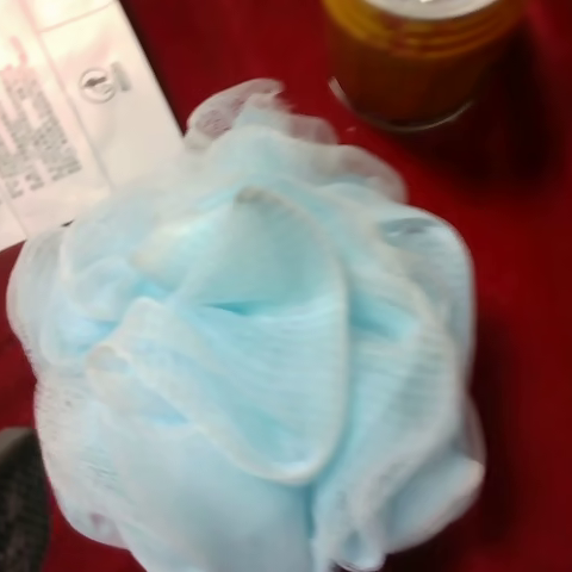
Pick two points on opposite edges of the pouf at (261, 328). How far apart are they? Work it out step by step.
True size ≈ 12.7 cm
Edges: (23, 344), (473, 315)
Size in pixels = √((473 − 23)² + (344 − 315)²) = 451 px
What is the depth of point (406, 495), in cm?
18.8
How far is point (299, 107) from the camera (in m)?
0.280
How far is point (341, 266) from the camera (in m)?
0.169
